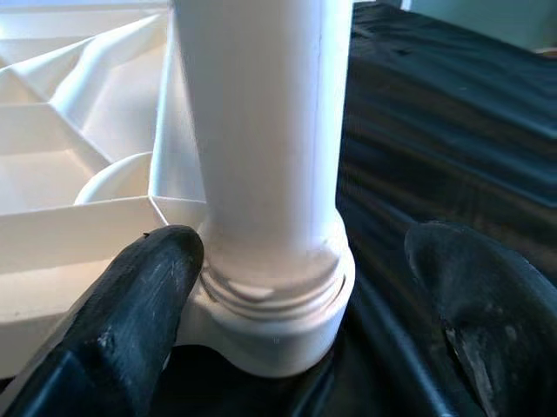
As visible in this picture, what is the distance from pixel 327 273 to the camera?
0.302 feet

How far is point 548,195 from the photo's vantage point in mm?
210

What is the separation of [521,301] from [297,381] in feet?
0.240

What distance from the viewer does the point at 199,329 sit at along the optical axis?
0.102 meters

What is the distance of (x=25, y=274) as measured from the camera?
100 millimetres

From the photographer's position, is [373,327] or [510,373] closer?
[510,373]

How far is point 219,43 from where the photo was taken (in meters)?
0.060

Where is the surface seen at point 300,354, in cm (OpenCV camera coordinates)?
(0.6, 4.4, 10.2)

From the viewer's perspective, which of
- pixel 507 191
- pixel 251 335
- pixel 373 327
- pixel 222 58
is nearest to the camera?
pixel 222 58

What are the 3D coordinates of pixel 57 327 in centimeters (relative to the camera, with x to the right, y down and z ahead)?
(-3.7, 2.1, 5.9)

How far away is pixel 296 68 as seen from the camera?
61 mm

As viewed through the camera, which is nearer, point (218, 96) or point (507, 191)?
point (218, 96)

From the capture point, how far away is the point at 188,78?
69 mm

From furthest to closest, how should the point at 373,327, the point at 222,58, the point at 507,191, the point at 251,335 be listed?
1. the point at 507,191
2. the point at 373,327
3. the point at 251,335
4. the point at 222,58

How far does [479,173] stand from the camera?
0.232 metres

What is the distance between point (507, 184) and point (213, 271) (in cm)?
20.9

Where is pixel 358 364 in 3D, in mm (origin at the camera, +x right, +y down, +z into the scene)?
(26, 54, 117)

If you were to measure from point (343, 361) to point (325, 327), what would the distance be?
0.027 metres

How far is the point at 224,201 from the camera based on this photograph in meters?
0.082

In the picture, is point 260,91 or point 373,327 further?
point 373,327

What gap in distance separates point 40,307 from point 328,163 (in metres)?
0.085

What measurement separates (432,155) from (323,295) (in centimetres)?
19.7
